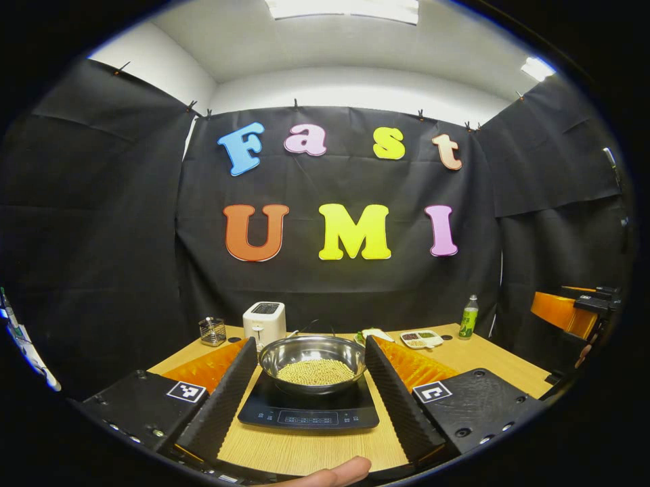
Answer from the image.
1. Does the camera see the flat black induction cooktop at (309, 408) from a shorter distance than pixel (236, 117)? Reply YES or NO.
YES
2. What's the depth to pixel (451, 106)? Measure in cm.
116.2 centimeters from the camera.
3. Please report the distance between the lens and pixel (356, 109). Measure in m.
The camera is 1.096 meters from pixel (356, 109).
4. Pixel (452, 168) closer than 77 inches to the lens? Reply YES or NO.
YES
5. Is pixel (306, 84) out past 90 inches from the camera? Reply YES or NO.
NO
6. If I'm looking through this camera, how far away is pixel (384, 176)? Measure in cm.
It's 106.1 centimeters away.
